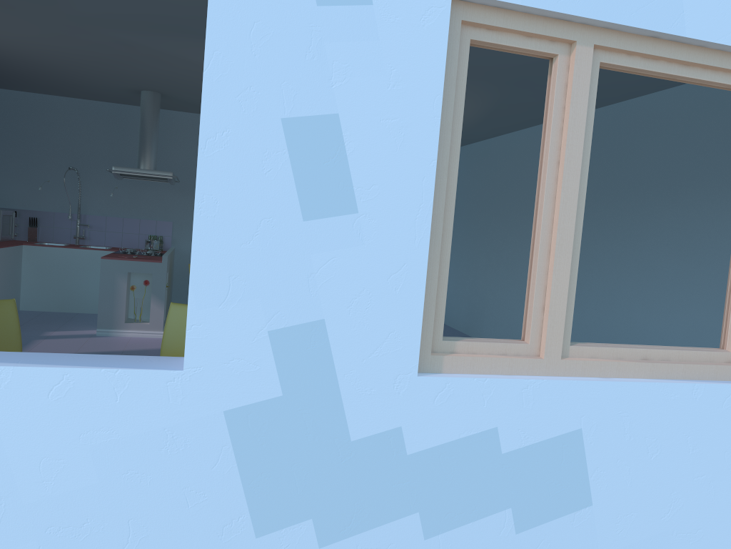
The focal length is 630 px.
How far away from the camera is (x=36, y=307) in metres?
7.13

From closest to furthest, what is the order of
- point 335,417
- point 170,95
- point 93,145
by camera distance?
point 335,417, point 170,95, point 93,145

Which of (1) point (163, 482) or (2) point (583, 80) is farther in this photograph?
(2) point (583, 80)

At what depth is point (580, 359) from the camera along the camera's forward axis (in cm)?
236

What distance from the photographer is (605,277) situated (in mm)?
5219

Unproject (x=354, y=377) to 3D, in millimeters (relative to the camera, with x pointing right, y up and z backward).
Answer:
(-36, -335, -2073)

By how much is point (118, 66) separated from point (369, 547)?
5.10 meters

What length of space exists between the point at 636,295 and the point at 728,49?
8.96 ft

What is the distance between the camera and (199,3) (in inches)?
154

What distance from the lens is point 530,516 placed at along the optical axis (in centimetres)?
229

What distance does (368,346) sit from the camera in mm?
2077

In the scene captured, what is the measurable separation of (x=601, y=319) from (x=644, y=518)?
300 cm

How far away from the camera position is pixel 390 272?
6.81 feet

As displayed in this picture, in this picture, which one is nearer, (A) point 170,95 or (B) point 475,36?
(B) point 475,36

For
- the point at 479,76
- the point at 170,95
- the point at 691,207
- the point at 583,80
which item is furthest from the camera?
the point at 170,95

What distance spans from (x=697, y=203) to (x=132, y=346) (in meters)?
4.72

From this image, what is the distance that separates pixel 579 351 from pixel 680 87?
3376mm

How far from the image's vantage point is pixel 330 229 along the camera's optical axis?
2013 millimetres

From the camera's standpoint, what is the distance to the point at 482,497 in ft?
7.31

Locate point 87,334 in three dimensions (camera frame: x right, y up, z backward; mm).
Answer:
(-2658, -570, -6051)

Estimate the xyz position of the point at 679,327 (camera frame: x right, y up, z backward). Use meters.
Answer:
(2.16, -0.36, -4.34)

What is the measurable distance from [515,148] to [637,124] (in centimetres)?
209

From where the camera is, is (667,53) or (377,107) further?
(667,53)
